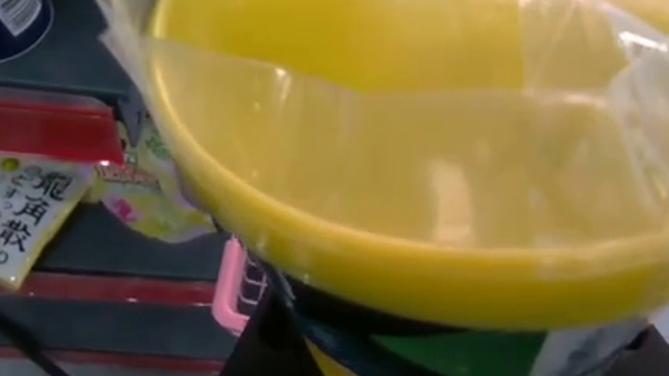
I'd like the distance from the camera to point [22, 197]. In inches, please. about 27.8 in
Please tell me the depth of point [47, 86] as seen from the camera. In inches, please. about 12.3 in
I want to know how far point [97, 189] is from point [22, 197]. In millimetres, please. about 133 mm
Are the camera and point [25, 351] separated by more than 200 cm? no
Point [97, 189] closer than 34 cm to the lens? no
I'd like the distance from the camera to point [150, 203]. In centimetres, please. about 64.0 cm
